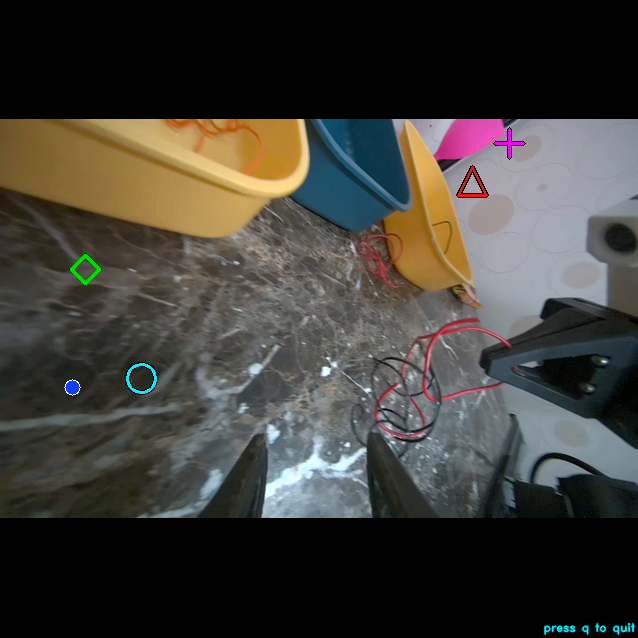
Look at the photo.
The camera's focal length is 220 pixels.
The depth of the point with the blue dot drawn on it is four inches.
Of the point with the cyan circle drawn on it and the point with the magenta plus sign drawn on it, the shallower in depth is the point with the cyan circle drawn on it.
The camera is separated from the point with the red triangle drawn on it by twenty-seven inches.
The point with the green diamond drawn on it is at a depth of four inches.
